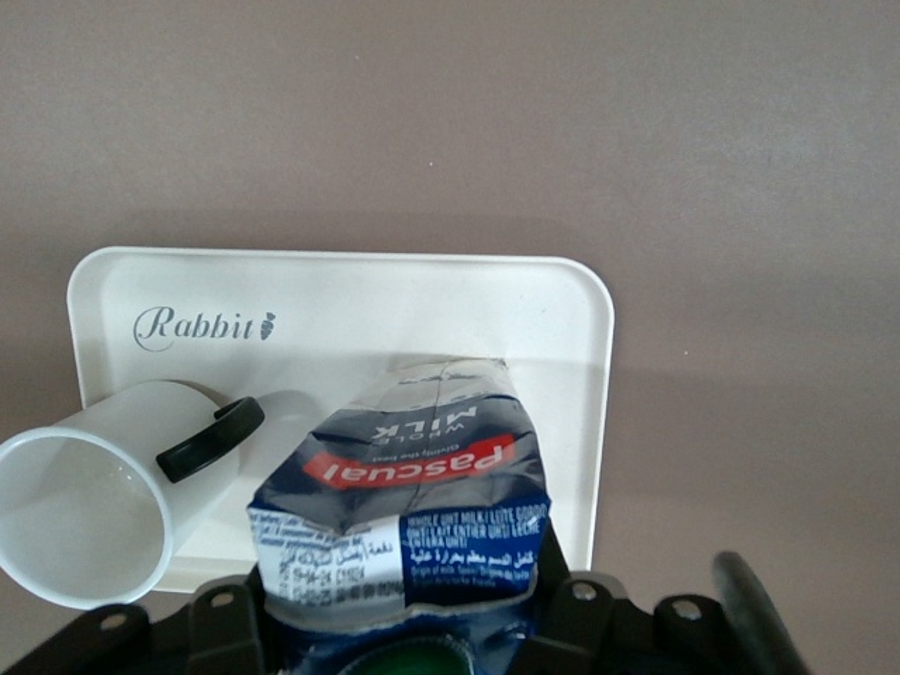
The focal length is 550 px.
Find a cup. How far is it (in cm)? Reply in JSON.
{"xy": [101, 502], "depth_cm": 30.7}
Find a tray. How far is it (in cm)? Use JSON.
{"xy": [291, 329], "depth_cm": 31.3}
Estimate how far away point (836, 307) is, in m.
0.293
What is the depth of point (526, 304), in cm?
30.0
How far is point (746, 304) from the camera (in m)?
0.296
